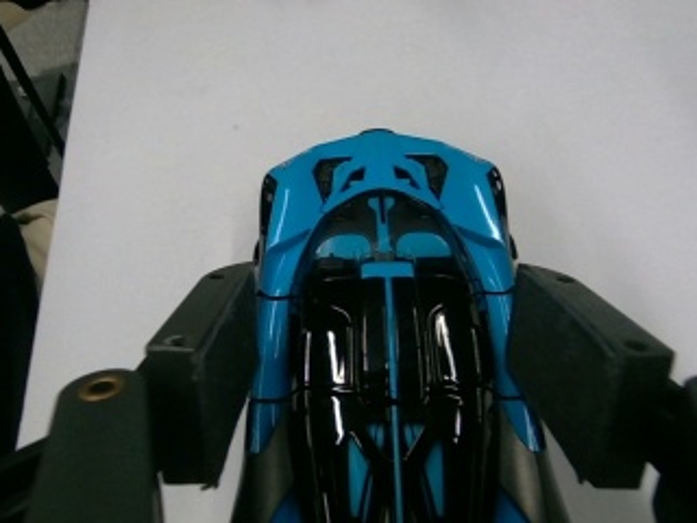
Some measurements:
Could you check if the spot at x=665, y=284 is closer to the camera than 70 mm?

nope

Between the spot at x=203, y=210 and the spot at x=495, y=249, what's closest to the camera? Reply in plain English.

The spot at x=495, y=249 is the nearer one.

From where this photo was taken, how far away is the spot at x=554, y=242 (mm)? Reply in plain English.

Roughly 146 mm from the viewpoint.

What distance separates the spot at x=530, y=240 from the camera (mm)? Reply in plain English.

Roughly 147 mm from the viewpoint.

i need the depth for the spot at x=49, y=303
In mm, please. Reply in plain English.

147 mm.

